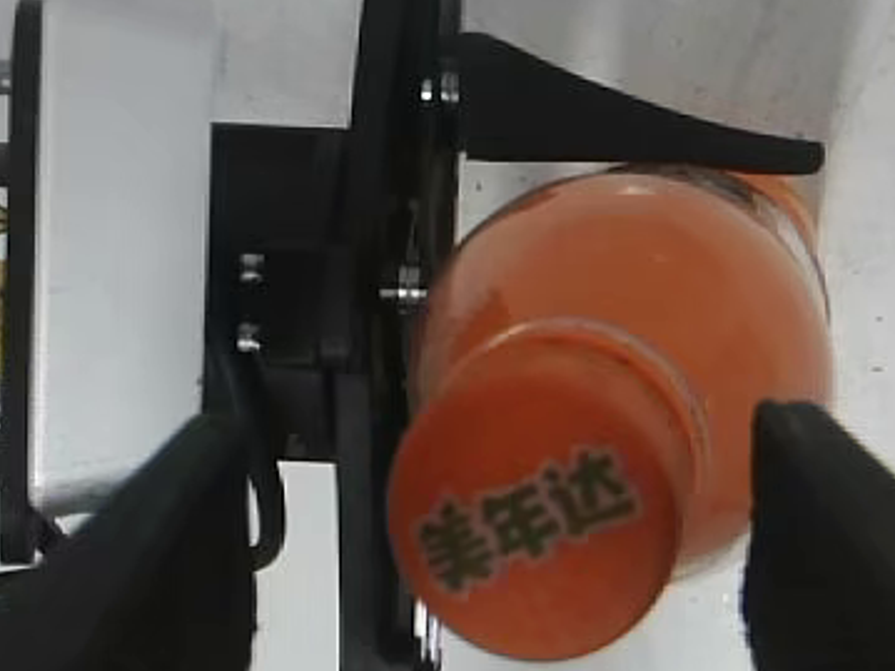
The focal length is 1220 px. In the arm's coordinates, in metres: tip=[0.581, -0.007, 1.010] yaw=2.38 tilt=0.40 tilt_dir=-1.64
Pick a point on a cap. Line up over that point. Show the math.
Cap: pixel (539, 527)
Going straight down, the gripper lands at: (502, 505)
Gap right in the image ≈ 0.006 m
Gap up in the image ≈ 0.001 m
Image right, in the arm's axes = (cos(yaw), sin(yaw)) = (cos(2.38), sin(2.38)) = (-0.724, 0.690)
Image up, in the arm's axes = (-sin(yaw), cos(yaw)) = (-0.690, -0.724)
Move = gap right × image right + gap up × image up = 0.006 × (-0.724, 0.690) + 0.001 × (-0.690, -0.724) = (-0.005, 0.003) m
Target = tip + move = (0.581, -0.007) + (-0.005, 0.003) = (0.576, -0.004) m
Length of the move = √((-0.005)² + 0.003²) = 0.006 m
Lined up to begin with (within 0.02 m)? 0.006 < 0.02, so yes
